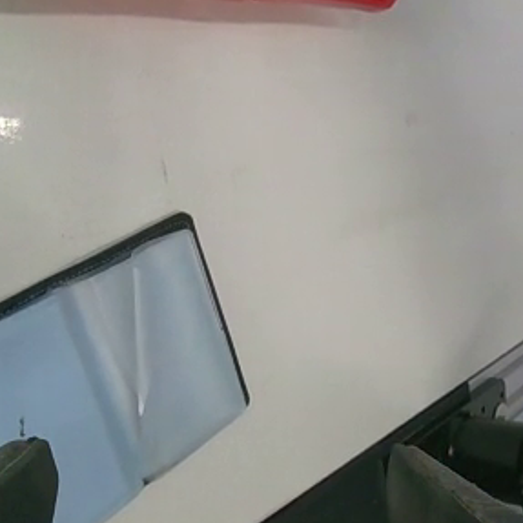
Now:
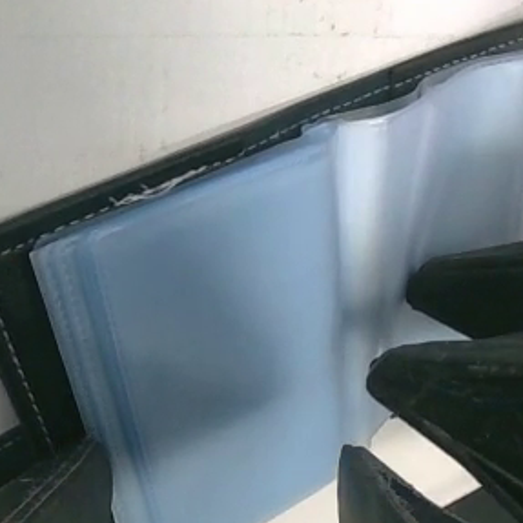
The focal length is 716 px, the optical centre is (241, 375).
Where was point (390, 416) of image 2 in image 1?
[184, 451]
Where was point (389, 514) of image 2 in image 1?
on the gripper
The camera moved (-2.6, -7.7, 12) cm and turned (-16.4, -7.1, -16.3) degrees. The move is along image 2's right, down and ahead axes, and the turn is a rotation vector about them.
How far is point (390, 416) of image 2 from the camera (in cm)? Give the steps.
In image 1: (184, 451)
Lens distortion: small
With the camera's turn undone = (184, 451) rotated by (16.4, 7.1, 16.3) degrees = (282, 240)
Disparity in y = 240 - 416 = -176 px
Pixels from centre = 240 - 375 = -135 px
Depth = (focal length × move down - pixels from centre × move ahead) / disparity = (716 × (-7.7) - (-135) × 12) / (-176) = (-5513.2 - (-1620)) / (-176) = -3893.2 / (-176) = 22.1 cm
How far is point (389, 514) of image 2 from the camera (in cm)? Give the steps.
In image 1: it moves with the camera, so can't triangulate
Estimated depth ≈ 10.1 cm
